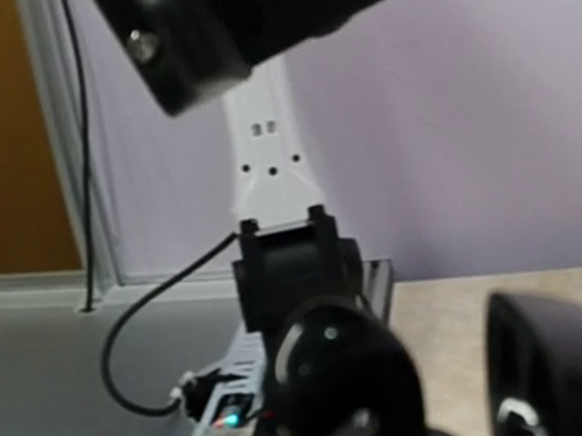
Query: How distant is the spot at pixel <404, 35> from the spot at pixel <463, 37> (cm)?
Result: 5.4 cm
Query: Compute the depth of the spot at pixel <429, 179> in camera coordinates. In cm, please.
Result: 79.8 cm
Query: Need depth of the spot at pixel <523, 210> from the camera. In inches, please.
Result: 31.2 in
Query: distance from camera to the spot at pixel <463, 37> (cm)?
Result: 73.4 cm
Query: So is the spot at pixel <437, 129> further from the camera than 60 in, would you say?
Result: No
